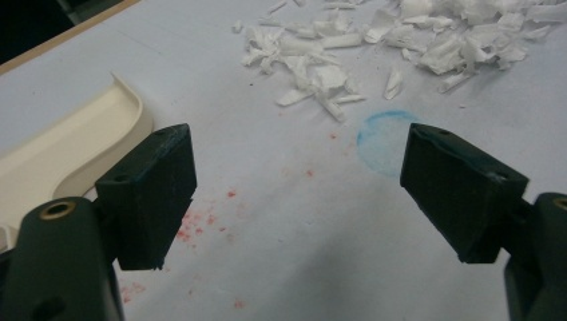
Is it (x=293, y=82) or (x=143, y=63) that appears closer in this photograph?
(x=293, y=82)

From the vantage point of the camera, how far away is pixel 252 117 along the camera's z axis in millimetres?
200

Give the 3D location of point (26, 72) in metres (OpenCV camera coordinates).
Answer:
(-0.279, -0.095, 0.312)

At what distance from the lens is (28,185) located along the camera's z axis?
19.8cm

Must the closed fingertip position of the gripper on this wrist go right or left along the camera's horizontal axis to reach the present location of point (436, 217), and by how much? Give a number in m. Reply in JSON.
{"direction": "right", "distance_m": 0.043}

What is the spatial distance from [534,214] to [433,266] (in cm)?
6.3

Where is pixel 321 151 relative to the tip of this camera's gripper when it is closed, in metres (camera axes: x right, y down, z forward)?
(0.018, -0.001, 0.063)

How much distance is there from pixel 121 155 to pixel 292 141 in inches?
4.35

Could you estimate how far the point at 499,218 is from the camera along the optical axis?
7.4 cm

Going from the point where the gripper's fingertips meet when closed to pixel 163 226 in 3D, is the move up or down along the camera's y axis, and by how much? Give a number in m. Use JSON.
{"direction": "down", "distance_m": 0.024}

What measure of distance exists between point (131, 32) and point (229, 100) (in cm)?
19.7

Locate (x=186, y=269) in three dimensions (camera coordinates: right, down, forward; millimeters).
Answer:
(-47, 53, 141)

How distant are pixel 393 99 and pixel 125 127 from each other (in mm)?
192

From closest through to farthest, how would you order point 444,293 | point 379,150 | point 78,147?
point 444,293, point 379,150, point 78,147

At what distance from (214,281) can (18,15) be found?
170.0 centimetres

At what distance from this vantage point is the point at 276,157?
0.17 metres

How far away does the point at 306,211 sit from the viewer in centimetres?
14.9

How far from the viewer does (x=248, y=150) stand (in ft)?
0.60

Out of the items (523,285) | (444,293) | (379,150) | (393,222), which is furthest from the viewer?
(379,150)

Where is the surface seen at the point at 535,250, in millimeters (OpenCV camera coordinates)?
(54, 19, 62)

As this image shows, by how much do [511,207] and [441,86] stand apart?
0.441ft

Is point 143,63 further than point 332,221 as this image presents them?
Yes

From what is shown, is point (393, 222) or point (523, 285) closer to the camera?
point (523, 285)

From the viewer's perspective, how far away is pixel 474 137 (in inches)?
6.21

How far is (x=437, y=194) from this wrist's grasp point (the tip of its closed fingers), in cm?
4.9

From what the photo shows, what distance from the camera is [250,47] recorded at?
256mm

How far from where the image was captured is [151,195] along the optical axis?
3.04 inches
